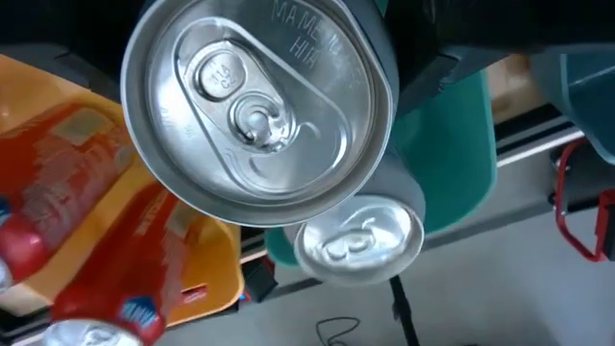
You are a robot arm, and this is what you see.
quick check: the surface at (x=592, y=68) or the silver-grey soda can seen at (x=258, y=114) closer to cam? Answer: Should be the silver-grey soda can seen at (x=258, y=114).
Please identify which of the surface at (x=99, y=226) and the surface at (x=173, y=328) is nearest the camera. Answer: The closer one is the surface at (x=99, y=226).
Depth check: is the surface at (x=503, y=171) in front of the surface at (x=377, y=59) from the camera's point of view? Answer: Nope
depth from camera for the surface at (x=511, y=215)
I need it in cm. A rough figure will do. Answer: Its depth is about 141 centimetres.
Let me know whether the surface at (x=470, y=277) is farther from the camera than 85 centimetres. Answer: Yep
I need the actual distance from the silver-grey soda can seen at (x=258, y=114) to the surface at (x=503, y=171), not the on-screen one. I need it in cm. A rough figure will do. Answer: It comes to 145 centimetres.
